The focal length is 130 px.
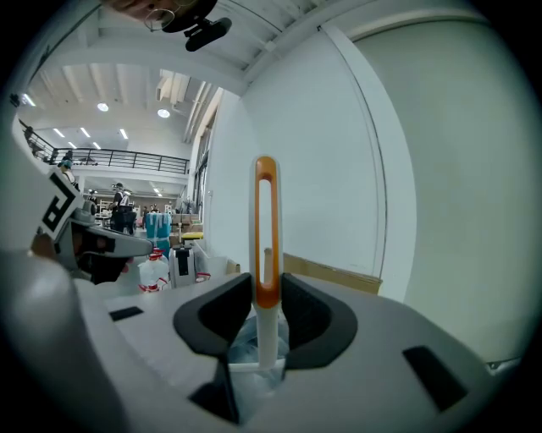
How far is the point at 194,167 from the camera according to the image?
483.0 cm

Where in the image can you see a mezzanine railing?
(118,157)

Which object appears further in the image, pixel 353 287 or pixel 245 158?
pixel 245 158

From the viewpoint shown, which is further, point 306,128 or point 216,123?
point 216,123

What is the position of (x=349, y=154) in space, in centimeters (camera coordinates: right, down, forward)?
(31.6, -23.2, 43.3)

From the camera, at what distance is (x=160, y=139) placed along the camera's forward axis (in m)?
4.021

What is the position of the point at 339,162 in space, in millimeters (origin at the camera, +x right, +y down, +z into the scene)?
(284, -204, 466)

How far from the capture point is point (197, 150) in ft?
15.820

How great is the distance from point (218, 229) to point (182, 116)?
6238 millimetres

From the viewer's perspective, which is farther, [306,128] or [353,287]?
[306,128]

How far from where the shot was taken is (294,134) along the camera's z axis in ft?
2.128

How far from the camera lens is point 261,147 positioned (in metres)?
0.880

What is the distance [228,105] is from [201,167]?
2734mm

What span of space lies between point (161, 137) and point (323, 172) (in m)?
6.764

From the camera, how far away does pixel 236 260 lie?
1.078 m

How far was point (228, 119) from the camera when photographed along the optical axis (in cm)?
154.0

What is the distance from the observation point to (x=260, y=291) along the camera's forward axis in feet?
0.316

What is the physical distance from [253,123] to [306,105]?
567mm
